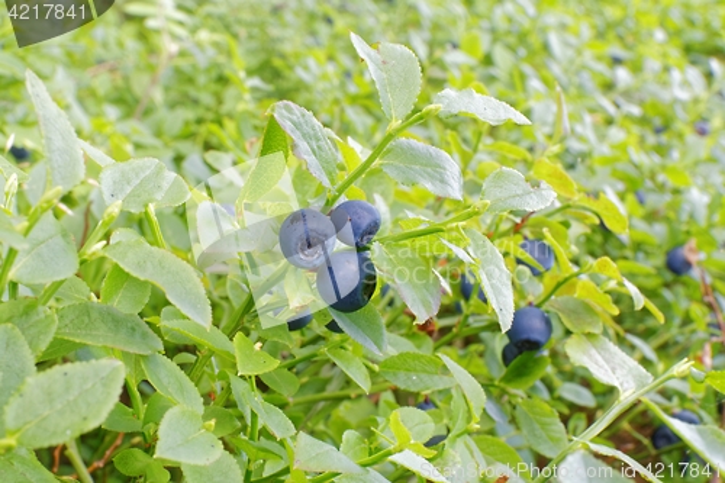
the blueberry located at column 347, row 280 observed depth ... 5.5 in
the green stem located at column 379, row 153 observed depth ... 5.7 in
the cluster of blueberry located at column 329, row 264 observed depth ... 5.5 in
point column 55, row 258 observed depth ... 4.8 in
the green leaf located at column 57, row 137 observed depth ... 4.9 in
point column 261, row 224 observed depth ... 5.8 in
